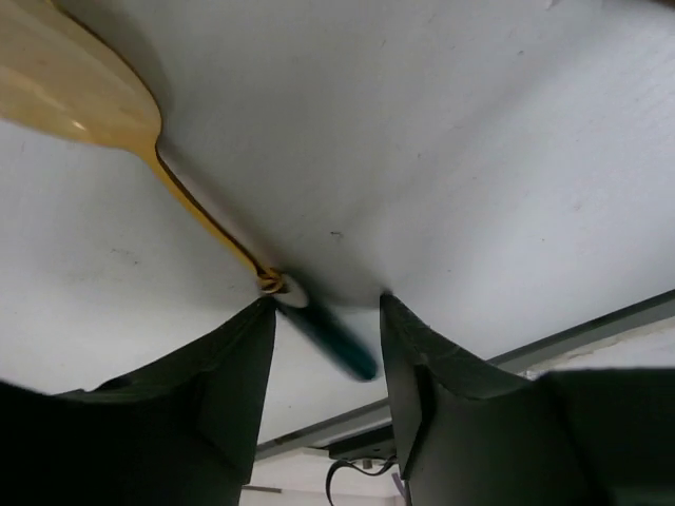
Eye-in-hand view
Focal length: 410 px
Measured from the camera, pixel (654, 60) is 0.08 m away.
As far as I can tell, pixel (293, 211) is 0.11 m from the camera.
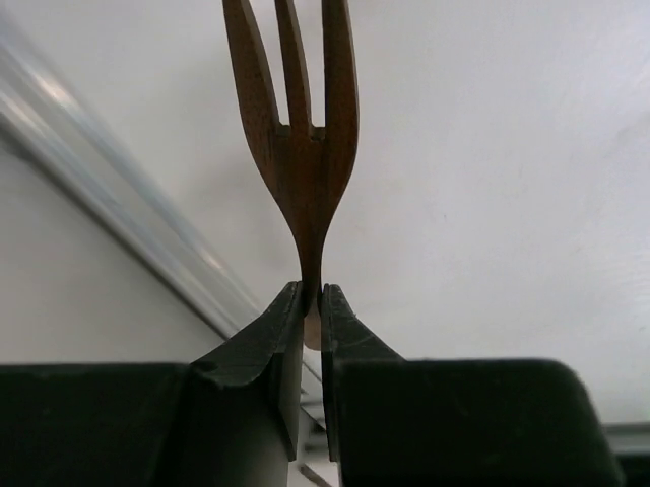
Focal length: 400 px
Measured from the camera, pixel (235, 114) is 0.17 m away.
As far as I can tell, pixel (89, 122) is 0.19 m from the camera.
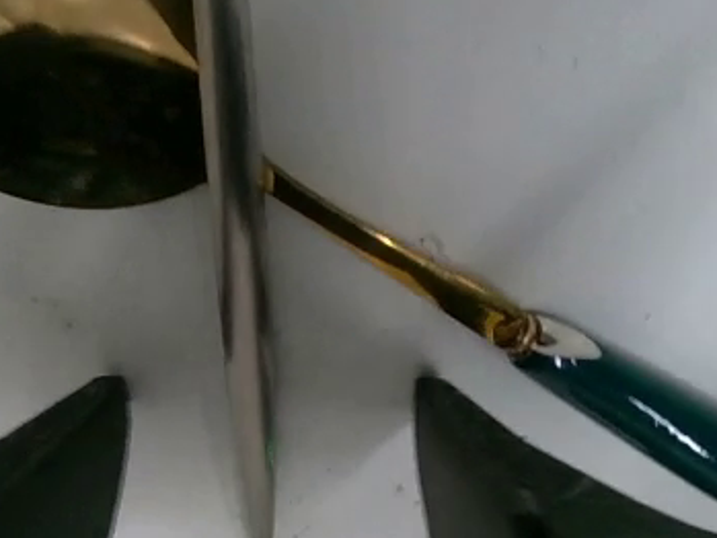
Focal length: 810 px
Measured from the camera, pixel (62, 282) is 0.12 m away.
As far as I can tell, pixel (660, 52) is 0.10 m from the camera.
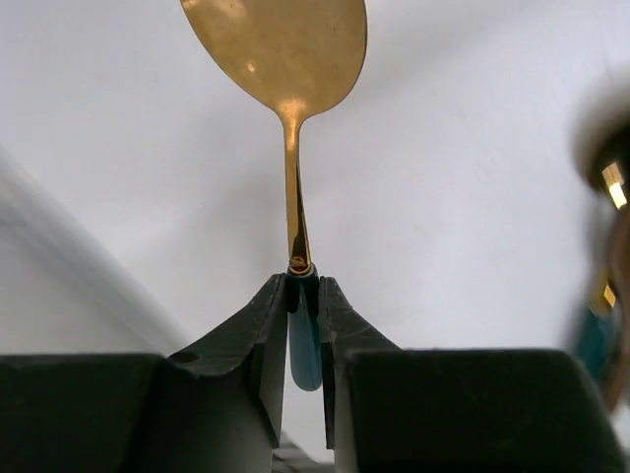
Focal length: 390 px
Measured from the camera, pixel (268, 375) is 0.09 m away.
As far as I can tell, pixel (602, 119) is 0.15 m from the camera.
